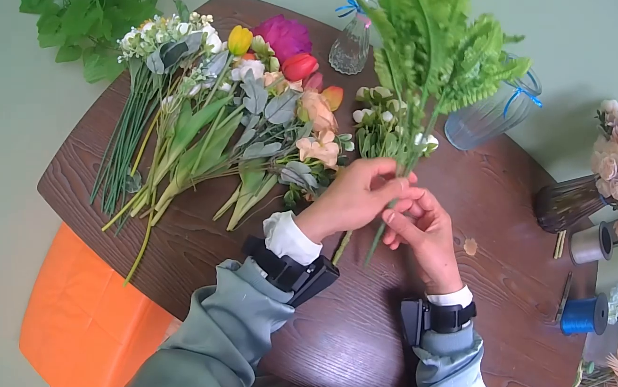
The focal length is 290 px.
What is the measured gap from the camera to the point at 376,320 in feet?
1.180

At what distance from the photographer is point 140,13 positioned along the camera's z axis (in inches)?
17.09

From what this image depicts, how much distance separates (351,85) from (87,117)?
485 millimetres

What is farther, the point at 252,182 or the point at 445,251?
the point at 252,182

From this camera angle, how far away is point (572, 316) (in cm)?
37.1

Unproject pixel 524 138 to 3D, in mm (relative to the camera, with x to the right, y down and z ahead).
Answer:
(476, -133, 506)

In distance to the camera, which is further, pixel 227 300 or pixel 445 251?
pixel 445 251

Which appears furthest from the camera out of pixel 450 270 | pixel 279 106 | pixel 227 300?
pixel 279 106

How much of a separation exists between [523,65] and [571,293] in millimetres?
512

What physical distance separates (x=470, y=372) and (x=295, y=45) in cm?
52.3

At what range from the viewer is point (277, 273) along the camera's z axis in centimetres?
27.8

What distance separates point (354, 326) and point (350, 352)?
0.036 meters

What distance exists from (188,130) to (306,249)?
0.250 m

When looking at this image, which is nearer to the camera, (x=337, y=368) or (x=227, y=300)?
(x=227, y=300)

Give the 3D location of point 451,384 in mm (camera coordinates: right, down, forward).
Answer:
(174, 233, 265)

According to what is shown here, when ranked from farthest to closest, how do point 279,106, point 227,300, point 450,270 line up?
point 279,106 → point 450,270 → point 227,300

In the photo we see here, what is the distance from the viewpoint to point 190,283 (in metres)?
0.339

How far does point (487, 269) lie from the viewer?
40.9 cm

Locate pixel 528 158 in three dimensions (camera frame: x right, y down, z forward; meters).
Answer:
(0.497, -0.090, 0.516)

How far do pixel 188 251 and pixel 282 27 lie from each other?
358 mm

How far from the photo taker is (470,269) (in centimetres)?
40.4

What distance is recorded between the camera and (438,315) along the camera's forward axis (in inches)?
12.17

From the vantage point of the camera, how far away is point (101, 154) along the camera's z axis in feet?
1.229
